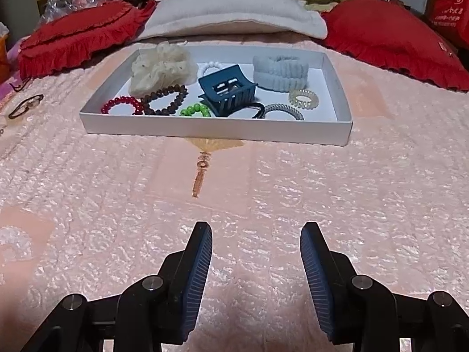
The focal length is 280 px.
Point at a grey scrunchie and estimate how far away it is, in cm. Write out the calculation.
Position in the image: (284, 73)
Opposite edges: (253, 73), (307, 73)
Span in pixels = 307 − 253 = 54 px
Physical span ≈ 7.7 cm
Depth = focal length × physical span ÷ span in pixels = 280 × 7.7 ÷ 54 = 39.9 cm
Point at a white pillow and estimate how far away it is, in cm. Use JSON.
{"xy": [220, 5], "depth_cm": 49.8}
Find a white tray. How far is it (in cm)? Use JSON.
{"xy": [327, 124], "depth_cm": 28.7}
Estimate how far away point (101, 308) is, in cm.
6.3
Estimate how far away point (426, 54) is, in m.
0.444
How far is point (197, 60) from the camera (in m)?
0.453
